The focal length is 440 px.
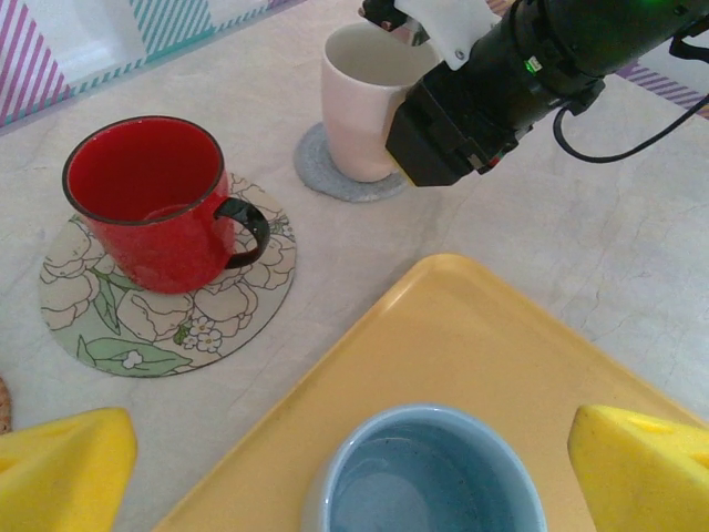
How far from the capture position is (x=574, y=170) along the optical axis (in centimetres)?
41.1

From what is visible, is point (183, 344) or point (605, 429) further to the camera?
point (183, 344)

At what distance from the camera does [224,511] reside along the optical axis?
0.23m

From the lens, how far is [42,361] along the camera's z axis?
0.893 feet

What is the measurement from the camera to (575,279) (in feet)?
1.12

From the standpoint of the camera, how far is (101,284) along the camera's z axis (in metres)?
0.30

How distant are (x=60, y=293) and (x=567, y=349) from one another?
35.4cm

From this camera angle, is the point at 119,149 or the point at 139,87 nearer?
the point at 119,149

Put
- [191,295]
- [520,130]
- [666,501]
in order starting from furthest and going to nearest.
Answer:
[191,295]
[520,130]
[666,501]

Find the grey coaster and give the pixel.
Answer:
[334,183]

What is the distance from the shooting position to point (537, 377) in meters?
0.29

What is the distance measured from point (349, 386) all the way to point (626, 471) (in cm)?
21.0

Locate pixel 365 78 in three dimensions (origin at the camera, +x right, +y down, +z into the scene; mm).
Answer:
(13, -147, 336)

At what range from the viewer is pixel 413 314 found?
0.31 metres

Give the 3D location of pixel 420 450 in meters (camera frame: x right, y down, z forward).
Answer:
(0.042, 0.106, 0.251)

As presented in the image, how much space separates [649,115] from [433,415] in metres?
0.46

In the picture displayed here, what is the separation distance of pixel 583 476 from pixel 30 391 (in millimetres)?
299

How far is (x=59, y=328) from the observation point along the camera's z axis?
0.28 meters
